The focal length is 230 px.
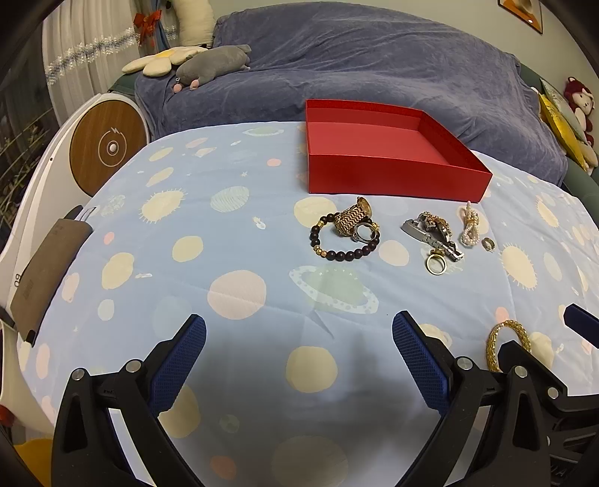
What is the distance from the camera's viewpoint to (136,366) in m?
0.062

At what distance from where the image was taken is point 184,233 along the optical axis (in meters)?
0.226

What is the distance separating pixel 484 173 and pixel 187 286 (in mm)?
355

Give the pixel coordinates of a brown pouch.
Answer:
(45,270)

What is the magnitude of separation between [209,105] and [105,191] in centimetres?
70.2

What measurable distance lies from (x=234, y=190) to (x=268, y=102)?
71.0 cm

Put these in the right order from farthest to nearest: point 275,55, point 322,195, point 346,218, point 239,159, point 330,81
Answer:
point 275,55, point 330,81, point 239,159, point 322,195, point 346,218

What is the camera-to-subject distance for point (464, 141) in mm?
672

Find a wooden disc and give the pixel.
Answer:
(107, 146)

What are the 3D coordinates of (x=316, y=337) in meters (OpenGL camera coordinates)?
(0.011, -0.060, -0.156)

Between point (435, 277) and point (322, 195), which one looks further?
point (322, 195)

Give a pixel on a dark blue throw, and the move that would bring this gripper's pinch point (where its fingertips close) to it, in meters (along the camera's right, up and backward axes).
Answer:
(356, 67), offset (0.271, 0.934, -0.718)

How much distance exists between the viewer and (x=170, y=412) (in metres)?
0.116

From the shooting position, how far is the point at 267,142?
13.78 inches

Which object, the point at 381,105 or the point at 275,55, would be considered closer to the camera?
the point at 381,105

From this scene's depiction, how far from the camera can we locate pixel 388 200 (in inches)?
9.82

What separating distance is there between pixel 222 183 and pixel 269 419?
0.872ft

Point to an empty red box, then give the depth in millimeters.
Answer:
(393, 176), 232 millimeters

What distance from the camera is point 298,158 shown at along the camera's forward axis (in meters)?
0.312

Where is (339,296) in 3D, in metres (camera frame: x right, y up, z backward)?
(0.030, -0.035, -0.177)

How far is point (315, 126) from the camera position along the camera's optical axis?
385mm
